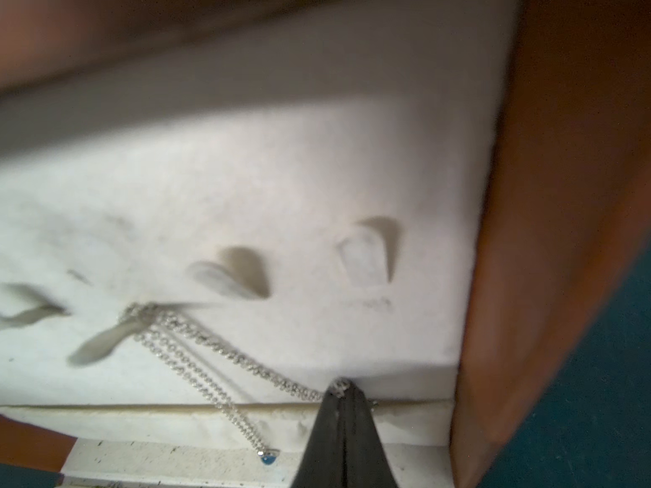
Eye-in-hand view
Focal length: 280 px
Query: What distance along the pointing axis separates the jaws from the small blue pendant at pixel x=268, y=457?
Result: 0.017 metres
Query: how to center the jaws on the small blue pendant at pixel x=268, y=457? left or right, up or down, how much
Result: 0.035 metres left, 0.060 metres down
